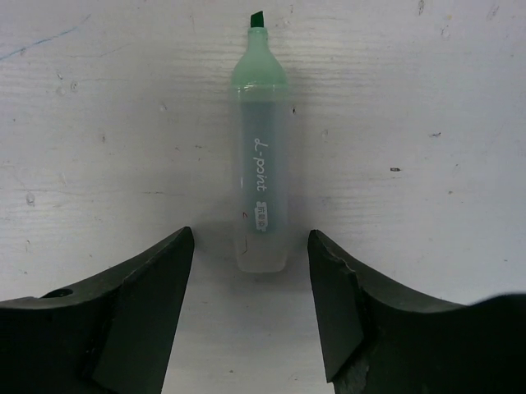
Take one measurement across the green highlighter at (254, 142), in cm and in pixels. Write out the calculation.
True span ~ 2.1 cm
Endpoints: (235, 142), (287, 142)
Span in pixels = 287 - 235 = 52 px
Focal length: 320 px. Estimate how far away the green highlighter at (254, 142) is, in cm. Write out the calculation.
Distance = focal length * true span / span in pixels = 320 * 2.1 / 52 = 12.9 cm
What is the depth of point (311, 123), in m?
0.14
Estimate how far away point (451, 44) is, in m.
0.13
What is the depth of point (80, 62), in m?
0.13
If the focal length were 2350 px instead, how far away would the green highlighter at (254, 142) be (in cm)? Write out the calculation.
Distance = focal length * true span / span in pixels = 2350 * 2.1 / 52 = 94.9 cm
